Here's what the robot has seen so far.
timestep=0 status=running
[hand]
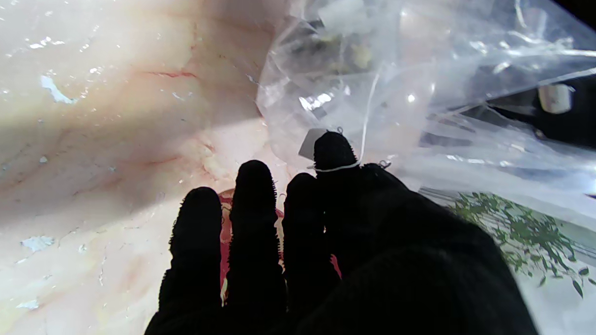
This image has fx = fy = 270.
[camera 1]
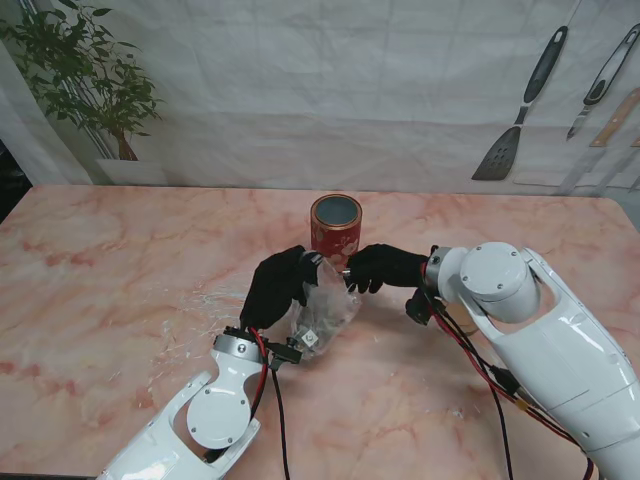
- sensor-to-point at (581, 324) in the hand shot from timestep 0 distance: 46.0 cm
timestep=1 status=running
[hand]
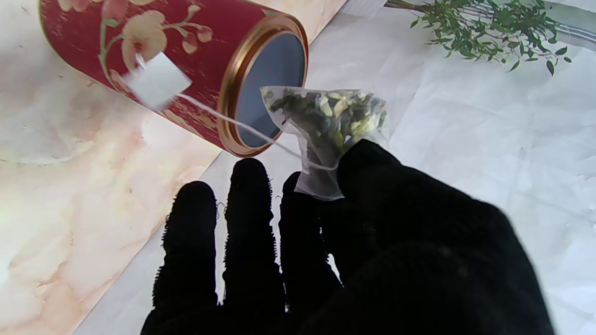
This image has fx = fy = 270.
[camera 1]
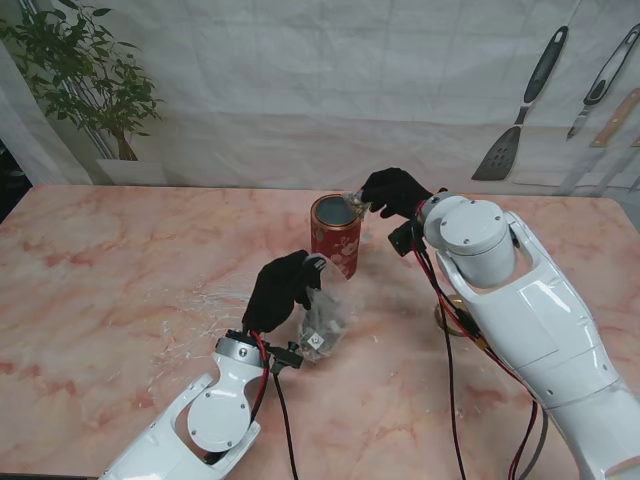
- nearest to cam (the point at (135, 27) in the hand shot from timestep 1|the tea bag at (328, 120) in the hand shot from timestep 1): the tea bag at (328, 120) in the hand shot from timestep 1
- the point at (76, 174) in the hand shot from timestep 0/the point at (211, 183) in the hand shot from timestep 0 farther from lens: the point at (211, 183) in the hand shot from timestep 0
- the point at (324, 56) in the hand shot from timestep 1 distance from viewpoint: 58.0 cm
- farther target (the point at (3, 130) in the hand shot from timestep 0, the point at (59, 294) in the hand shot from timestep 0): the point at (59, 294) in the hand shot from timestep 0
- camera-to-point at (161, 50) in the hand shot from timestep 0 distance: 18.6 cm
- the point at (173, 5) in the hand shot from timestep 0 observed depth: 18.3 cm
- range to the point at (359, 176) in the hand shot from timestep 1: 7.8 cm
